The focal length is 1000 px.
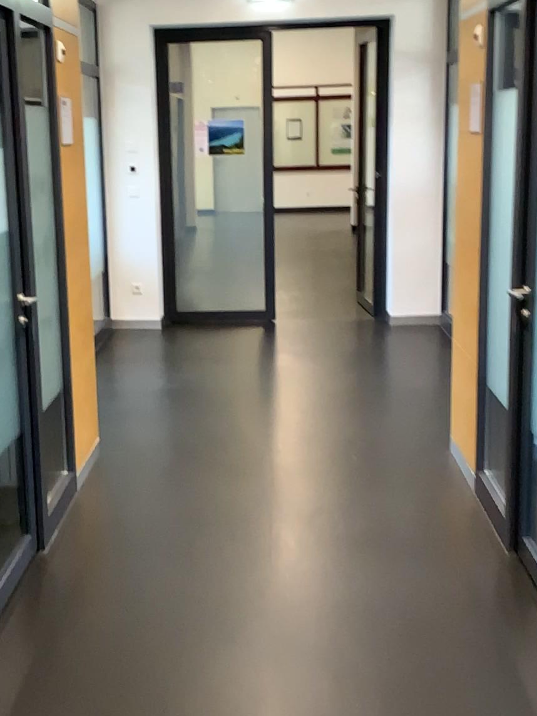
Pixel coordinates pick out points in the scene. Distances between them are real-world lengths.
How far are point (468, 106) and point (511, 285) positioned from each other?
1052mm

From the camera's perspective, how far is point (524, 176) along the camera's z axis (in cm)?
354

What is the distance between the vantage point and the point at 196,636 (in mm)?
3287

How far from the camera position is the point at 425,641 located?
3.26m

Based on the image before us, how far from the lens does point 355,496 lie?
4495 mm

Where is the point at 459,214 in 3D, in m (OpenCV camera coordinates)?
(0.88, -0.66, 4.65)

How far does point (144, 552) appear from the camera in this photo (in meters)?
3.93

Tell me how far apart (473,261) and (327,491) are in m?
1.20

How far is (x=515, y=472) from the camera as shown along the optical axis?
12.6 ft

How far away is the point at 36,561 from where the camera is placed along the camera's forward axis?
12.6ft

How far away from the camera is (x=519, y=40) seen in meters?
3.50

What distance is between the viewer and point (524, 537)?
3790 millimetres

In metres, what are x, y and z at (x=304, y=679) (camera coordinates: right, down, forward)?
(0.10, 0.95, 3.04)

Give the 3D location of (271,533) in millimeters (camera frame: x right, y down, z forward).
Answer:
(9, 709, 4100)
